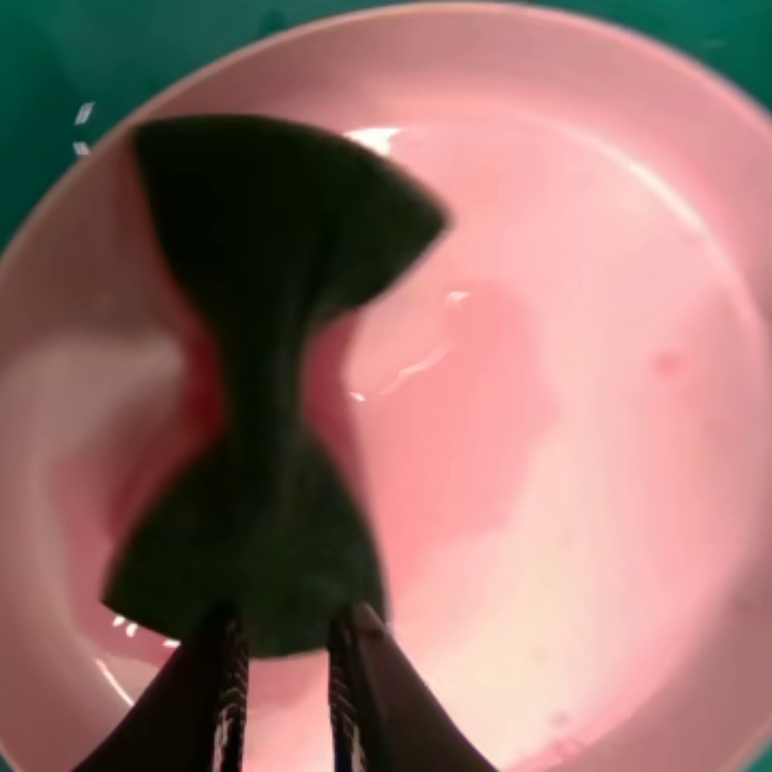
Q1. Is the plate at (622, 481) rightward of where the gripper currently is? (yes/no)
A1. Yes

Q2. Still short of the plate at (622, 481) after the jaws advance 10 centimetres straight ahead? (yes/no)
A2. No

